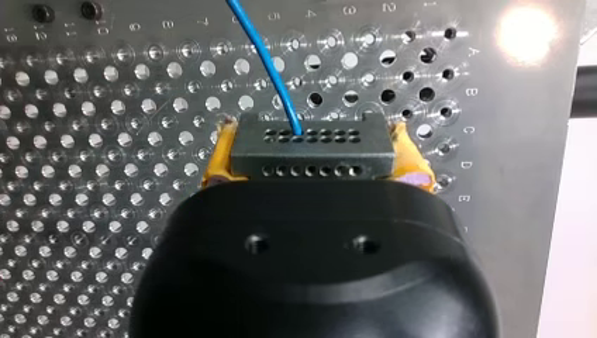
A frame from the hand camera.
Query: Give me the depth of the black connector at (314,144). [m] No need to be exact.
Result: 0.13 meters.
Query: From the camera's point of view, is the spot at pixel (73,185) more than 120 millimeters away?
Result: Yep.
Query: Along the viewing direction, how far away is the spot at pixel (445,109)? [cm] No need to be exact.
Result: 23 centimeters.
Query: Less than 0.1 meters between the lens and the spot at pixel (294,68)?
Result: Nope.
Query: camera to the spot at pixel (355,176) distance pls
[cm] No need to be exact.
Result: 12 centimeters.
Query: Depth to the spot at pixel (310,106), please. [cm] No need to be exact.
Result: 24 centimeters.
